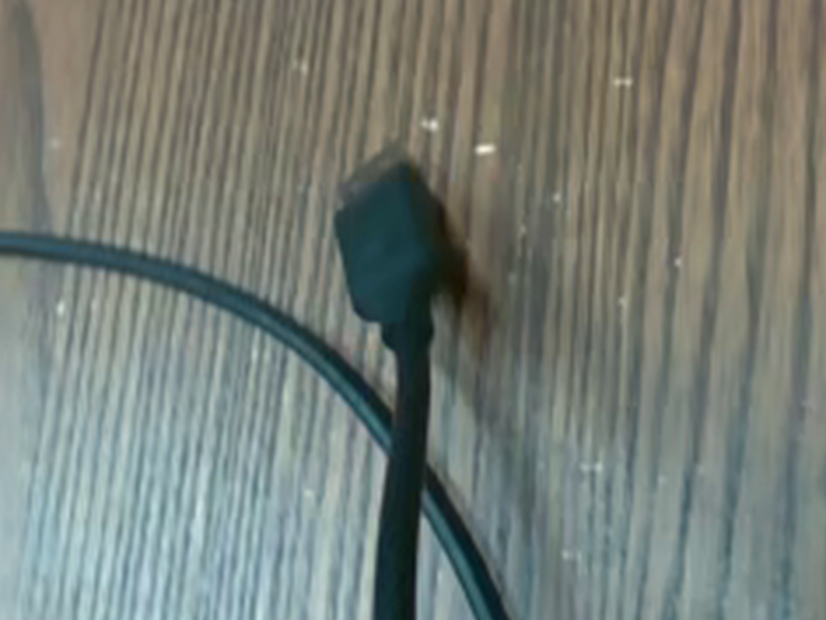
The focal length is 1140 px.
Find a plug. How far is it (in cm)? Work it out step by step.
Pixel: (390, 225)
Endpoints: (345, 260), (447, 235)
Size in pixels = sqrt((447 - 345)^2 + (260 - 235)^2) = 105 px
Actual size ≈ 1.6 cm
Depth = focal length * actual size / size in pixels = 1140 * 1.6 / 105 = 17.4 cm
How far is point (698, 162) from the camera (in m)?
0.165
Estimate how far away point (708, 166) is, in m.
0.165
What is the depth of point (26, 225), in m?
0.210
